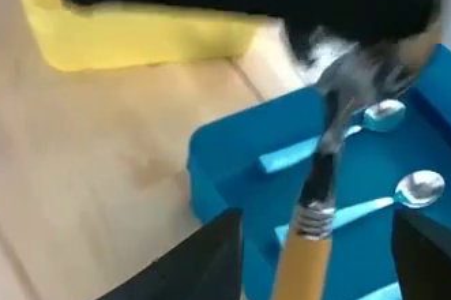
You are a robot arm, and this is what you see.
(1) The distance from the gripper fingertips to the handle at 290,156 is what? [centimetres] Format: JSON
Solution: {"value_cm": 23.3}
